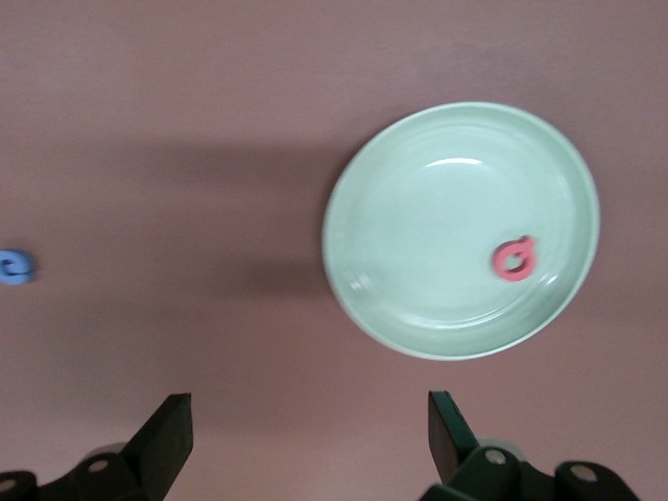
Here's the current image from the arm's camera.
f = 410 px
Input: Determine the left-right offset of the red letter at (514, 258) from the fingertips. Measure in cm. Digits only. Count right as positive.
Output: +15.3
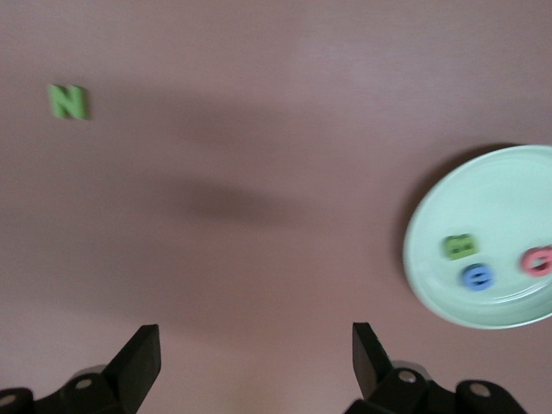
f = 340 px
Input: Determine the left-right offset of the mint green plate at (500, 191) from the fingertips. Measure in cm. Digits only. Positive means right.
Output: +23.7
